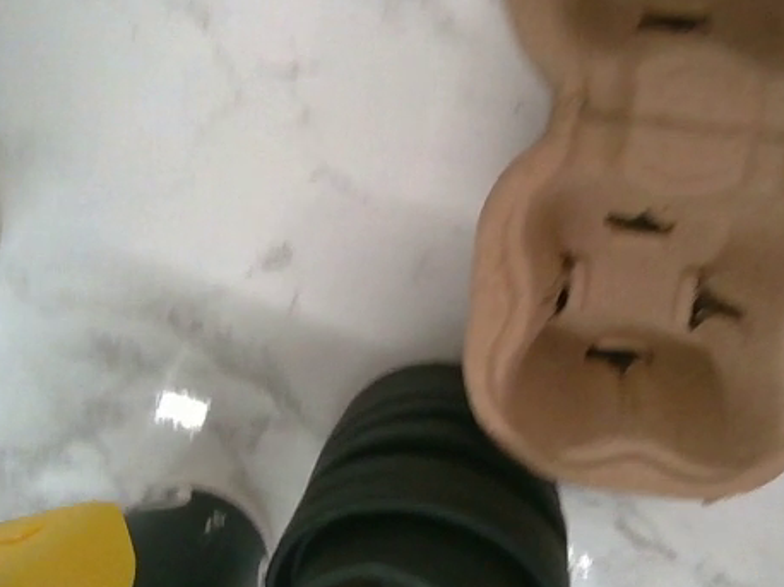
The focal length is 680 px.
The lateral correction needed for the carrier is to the right.
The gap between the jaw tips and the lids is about nine centimetres.
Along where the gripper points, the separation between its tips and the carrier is thirteen centimetres.
